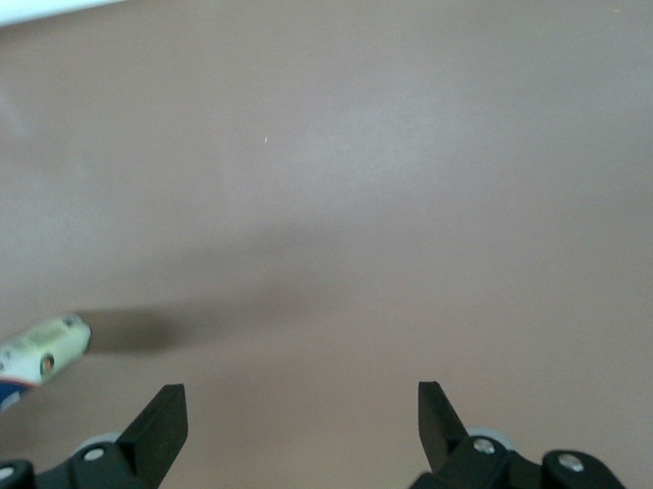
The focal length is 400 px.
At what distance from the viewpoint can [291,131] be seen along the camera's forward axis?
23.87 inches

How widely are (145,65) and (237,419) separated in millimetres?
583

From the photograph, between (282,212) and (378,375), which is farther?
(378,375)

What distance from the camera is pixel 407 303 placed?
0.653 meters

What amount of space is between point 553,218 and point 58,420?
2.912ft

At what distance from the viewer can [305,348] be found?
0.656 meters

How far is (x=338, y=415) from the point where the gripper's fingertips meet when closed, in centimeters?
56.2

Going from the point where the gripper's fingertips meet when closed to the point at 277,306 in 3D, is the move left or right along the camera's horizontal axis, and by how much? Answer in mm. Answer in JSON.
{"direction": "left", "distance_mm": 74}

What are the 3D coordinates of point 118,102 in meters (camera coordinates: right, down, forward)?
(-0.316, -0.217, 0.589)

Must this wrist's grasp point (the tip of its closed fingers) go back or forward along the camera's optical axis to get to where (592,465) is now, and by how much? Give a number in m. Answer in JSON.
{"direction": "back", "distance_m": 0.072}

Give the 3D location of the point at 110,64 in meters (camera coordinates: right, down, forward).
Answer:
(-0.324, -0.270, 0.581)

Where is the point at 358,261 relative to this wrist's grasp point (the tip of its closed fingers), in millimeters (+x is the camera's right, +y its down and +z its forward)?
(59, -35, 475)

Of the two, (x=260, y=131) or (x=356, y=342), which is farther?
(x=356, y=342)

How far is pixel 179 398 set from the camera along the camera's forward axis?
0.465 ft

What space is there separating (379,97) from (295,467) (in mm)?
636

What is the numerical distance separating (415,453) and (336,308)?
0.304m

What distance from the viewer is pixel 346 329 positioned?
655 millimetres

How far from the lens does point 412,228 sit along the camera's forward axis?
636mm

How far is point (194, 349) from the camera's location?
2.126 feet

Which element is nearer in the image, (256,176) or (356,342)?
(256,176)

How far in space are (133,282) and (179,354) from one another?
0.138 m

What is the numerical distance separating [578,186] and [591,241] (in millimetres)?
96

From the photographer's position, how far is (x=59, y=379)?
64.5cm

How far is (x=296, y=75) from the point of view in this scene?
1.951 feet

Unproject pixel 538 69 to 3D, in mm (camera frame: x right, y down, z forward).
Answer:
(326, -275, 609)
